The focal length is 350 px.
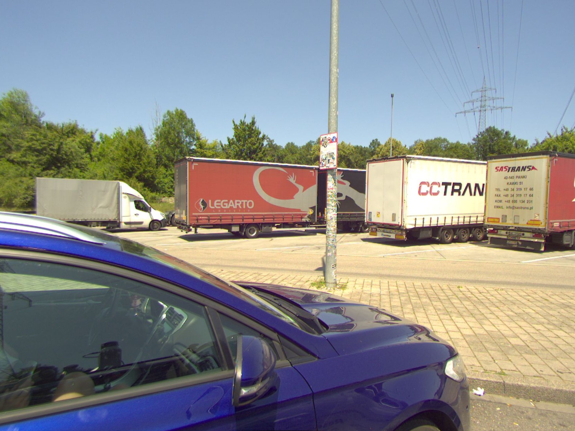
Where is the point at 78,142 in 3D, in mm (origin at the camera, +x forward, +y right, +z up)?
(40853, -24271, 8161)

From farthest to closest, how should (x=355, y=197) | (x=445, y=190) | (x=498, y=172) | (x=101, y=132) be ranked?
1. (x=101, y=132)
2. (x=355, y=197)
3. (x=445, y=190)
4. (x=498, y=172)

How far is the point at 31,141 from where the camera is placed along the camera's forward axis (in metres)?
36.0

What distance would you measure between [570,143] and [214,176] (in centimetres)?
3805

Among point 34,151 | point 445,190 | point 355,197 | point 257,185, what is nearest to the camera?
point 445,190

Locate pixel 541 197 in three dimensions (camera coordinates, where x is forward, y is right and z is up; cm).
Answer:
(1413, 1006, 67)

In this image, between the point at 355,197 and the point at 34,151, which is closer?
the point at 355,197

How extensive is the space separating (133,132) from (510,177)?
40226 mm

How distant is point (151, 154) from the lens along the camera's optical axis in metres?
36.9

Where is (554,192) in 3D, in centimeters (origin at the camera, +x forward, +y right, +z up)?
(1472, 1104, 91)

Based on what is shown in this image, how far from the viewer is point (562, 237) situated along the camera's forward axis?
50.6 feet

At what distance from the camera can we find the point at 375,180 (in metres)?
17.3

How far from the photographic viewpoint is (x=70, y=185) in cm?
2084

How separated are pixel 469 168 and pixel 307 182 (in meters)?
8.55

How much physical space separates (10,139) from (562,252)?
5470cm

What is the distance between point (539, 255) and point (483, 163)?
4.77 m

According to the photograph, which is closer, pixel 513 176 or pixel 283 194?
pixel 513 176

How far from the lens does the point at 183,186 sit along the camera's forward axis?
17.3 metres

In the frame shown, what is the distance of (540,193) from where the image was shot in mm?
14205

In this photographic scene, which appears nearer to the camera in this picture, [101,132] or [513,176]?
[513,176]

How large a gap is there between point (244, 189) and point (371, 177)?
6.55m

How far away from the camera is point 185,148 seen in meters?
41.1

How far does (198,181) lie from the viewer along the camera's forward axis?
17.5m
